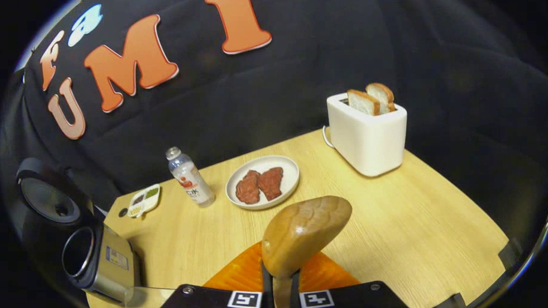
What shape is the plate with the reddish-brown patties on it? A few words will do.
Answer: Round
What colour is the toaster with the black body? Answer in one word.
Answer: White
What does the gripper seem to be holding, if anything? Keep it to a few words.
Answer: A wooden spoon-like utensil
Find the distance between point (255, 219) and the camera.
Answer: 41.0 centimeters
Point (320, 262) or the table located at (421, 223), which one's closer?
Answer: point (320, 262)
